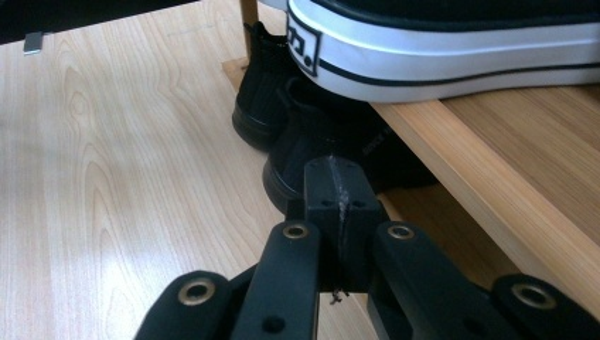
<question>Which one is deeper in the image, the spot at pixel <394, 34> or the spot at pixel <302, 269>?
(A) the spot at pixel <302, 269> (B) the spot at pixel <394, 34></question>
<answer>B</answer>
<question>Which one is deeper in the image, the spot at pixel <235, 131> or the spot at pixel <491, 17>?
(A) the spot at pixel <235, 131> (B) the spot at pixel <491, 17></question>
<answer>A</answer>
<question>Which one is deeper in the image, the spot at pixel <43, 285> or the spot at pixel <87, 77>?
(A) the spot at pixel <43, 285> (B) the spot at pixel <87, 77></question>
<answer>B</answer>
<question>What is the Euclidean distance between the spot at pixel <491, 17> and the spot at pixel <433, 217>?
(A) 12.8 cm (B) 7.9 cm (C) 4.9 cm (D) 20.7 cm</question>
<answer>D</answer>
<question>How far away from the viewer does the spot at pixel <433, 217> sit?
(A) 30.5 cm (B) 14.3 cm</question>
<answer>A</answer>
